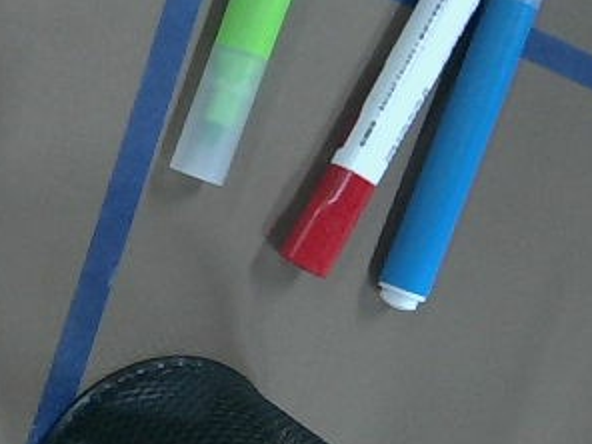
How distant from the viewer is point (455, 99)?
0.290 metres

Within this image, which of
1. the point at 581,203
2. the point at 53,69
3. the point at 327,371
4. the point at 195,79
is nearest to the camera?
the point at 53,69

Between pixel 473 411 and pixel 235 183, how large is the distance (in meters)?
0.132

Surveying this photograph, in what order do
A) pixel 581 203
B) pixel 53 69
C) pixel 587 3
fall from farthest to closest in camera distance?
pixel 581 203
pixel 587 3
pixel 53 69

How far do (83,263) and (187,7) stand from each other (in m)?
0.072

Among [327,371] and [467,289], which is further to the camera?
[467,289]

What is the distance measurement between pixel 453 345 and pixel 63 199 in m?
0.151

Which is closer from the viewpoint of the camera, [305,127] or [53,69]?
[53,69]

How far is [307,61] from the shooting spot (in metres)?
0.267

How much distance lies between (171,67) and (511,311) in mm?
157

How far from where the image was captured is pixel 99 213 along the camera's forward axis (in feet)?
0.791

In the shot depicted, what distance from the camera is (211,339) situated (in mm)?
269

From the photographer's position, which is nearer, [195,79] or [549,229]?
[195,79]

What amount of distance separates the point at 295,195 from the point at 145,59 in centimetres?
6.3

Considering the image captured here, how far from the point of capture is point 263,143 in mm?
265

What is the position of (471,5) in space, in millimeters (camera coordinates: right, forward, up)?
(49, 275, 61)

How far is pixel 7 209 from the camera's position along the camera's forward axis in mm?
227

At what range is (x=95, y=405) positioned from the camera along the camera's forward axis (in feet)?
0.814

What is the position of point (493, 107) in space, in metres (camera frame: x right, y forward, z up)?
(0.058, 0.291, 0.034)

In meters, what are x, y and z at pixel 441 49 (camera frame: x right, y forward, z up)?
(0.040, 0.273, 0.049)

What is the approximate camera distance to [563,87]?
32.2cm

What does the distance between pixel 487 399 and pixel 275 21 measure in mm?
165

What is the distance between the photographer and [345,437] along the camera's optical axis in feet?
1.004
